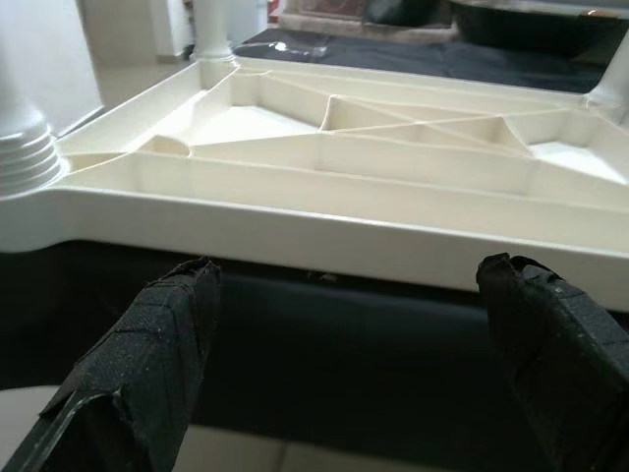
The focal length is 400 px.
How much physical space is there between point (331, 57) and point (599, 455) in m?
0.617

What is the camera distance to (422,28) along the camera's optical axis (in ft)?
3.482

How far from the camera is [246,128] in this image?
1.161 ft

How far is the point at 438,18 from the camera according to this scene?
106.8 centimetres

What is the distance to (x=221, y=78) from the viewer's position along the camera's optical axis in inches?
16.58

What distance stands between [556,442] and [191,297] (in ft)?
0.246

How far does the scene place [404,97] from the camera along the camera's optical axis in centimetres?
38.5

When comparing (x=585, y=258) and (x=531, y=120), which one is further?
(x=531, y=120)

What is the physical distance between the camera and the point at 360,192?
20.0cm

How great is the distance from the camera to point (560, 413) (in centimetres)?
7.1

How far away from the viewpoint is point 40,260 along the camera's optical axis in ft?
0.661

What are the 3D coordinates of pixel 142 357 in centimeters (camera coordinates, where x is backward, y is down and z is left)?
(-6.3, 2.0, 2.8)

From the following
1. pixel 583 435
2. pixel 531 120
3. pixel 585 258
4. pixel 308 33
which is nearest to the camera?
pixel 583 435

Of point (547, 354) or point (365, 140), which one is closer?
point (547, 354)

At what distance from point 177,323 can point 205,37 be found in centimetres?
42.5

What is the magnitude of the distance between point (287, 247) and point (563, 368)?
5.27 inches

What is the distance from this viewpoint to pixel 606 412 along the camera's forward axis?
6.2 cm

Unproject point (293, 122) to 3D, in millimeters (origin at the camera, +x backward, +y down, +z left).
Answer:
(-374, -103, 23)

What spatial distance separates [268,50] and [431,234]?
53.1 centimetres

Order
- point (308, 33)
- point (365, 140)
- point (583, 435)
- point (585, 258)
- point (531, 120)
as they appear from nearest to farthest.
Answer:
point (583, 435), point (585, 258), point (365, 140), point (531, 120), point (308, 33)

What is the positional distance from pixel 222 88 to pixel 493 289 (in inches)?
13.94

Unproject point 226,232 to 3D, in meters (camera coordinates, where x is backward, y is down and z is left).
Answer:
(-0.189, 0.001, 0.044)

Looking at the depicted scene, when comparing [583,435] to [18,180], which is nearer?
[583,435]
